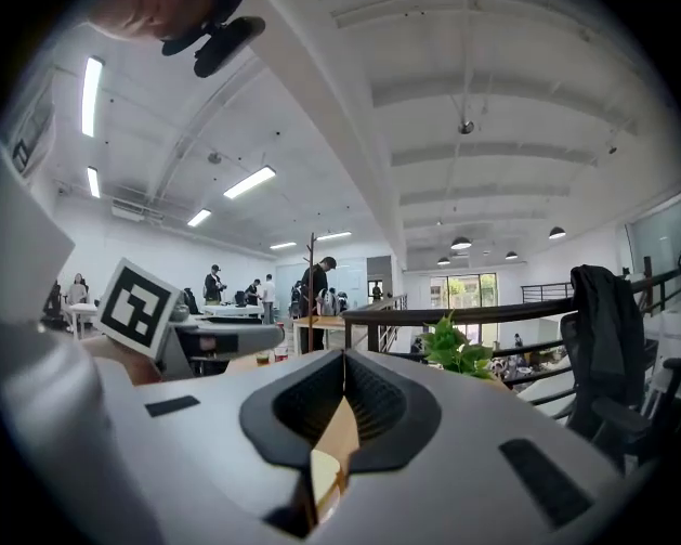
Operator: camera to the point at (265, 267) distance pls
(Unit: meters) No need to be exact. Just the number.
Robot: 6.6
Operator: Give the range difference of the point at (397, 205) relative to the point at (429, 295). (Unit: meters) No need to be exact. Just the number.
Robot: -2.2
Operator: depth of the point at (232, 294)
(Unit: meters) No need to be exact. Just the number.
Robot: 5.7
